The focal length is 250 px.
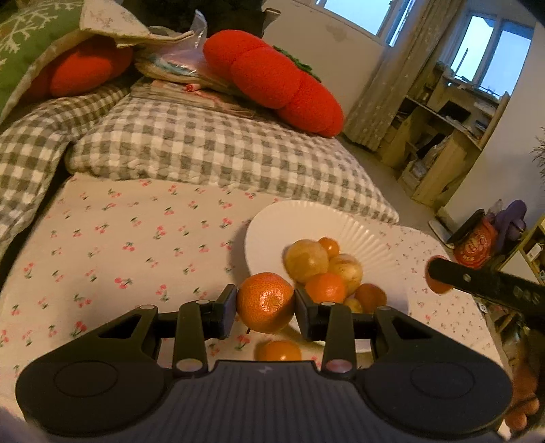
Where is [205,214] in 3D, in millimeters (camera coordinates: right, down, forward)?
(-73, -24, 310)

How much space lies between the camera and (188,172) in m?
0.332

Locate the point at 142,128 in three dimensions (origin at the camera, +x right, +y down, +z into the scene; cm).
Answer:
(-16.7, -14.4, 29.7)

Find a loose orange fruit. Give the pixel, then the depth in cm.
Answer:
[278, 351], 19.4 cm

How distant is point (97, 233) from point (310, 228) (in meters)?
0.260

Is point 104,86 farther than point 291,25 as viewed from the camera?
No

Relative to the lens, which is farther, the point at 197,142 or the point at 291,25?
the point at 291,25

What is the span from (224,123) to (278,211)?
0.184 m

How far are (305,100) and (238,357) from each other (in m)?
0.424

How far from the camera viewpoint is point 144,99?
360 millimetres

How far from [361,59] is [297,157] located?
213.7 cm

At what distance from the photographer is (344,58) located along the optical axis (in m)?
1.758

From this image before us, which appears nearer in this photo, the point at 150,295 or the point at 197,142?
the point at 150,295

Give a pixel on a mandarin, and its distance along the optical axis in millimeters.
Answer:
(266, 302), 133 millimeters

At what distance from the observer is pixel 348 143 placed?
211.8 centimetres

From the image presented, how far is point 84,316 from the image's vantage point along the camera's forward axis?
0.173 m

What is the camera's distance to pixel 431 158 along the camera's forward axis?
1529 mm

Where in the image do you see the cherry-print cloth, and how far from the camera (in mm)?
[119,238], 244 mm

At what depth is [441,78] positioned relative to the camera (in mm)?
1663

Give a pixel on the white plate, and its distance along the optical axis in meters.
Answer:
(290, 221), 0.313 meters

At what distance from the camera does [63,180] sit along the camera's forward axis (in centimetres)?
26.3
